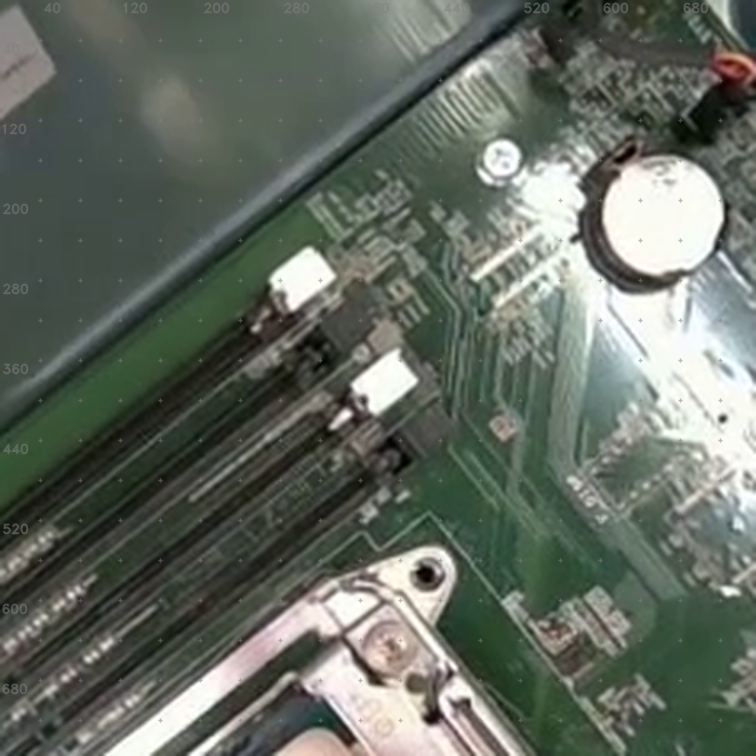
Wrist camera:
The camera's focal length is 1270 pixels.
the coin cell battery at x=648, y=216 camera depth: 0.205m
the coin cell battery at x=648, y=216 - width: 0.023m
